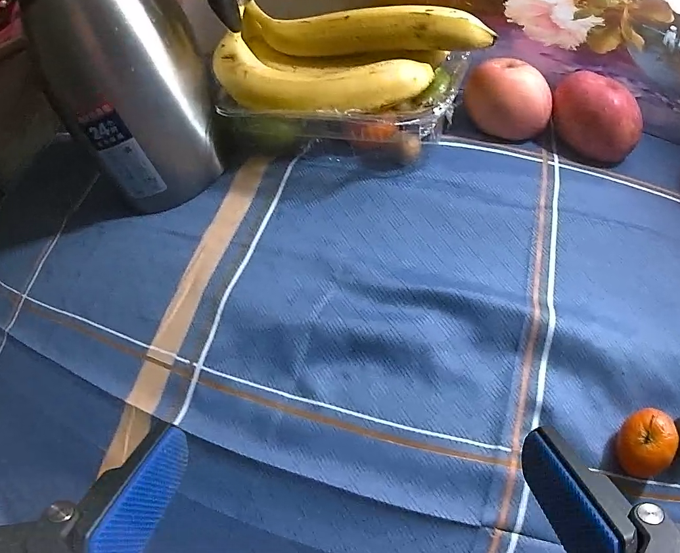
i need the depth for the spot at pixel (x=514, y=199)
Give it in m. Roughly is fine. around 0.27m
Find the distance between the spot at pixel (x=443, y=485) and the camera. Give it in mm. around 184mm
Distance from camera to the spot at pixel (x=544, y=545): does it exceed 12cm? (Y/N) Y
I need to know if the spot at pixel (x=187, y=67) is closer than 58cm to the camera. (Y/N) Y
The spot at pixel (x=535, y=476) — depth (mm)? around 95mm
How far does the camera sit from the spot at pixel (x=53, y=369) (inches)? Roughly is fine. around 10in
